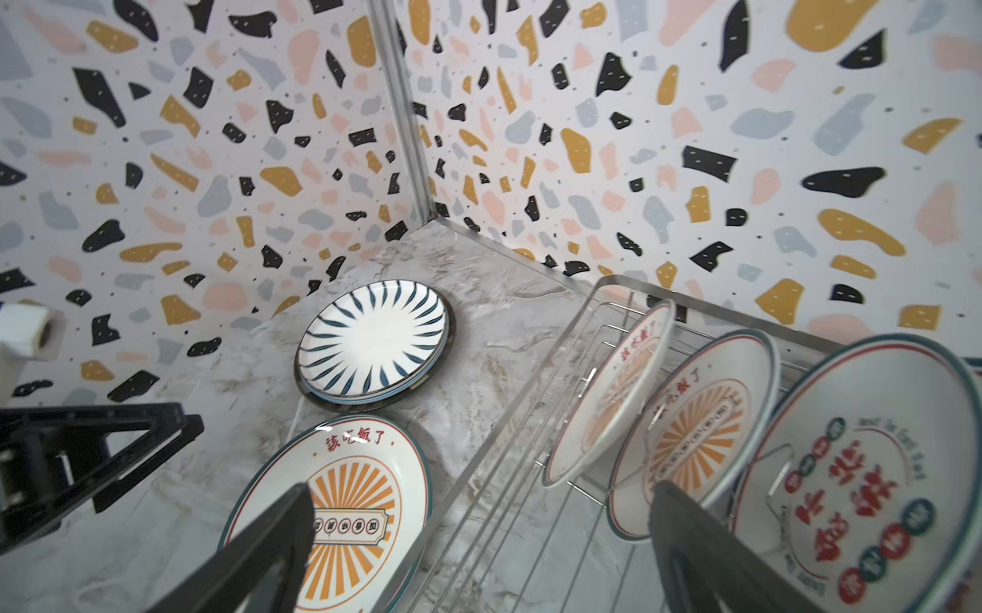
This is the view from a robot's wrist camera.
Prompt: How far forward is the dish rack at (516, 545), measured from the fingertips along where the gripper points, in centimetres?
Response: 12.4 centimetres or so.

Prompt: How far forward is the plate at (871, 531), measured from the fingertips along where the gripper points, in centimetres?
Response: 5.3 centimetres or so.

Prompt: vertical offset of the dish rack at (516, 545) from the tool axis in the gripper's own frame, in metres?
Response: Move 0.236 metres down.

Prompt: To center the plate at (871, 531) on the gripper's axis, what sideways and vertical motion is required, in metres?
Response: Move the gripper 0.217 metres right and 0.103 metres down.

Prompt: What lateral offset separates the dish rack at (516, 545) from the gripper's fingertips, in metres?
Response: Maybe 0.032 metres right.

